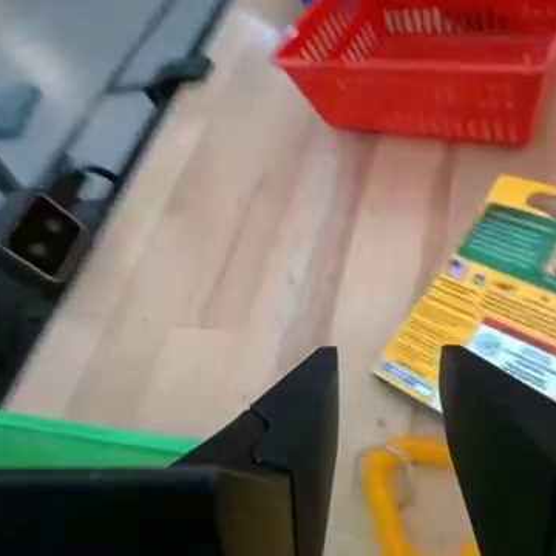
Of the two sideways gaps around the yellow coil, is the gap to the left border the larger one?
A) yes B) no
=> A
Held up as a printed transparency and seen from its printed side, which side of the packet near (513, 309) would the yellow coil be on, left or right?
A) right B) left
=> B
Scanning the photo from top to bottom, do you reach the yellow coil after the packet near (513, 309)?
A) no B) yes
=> B
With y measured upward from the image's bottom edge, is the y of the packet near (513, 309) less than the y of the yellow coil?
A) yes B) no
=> B
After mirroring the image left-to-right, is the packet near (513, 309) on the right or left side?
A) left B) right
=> A
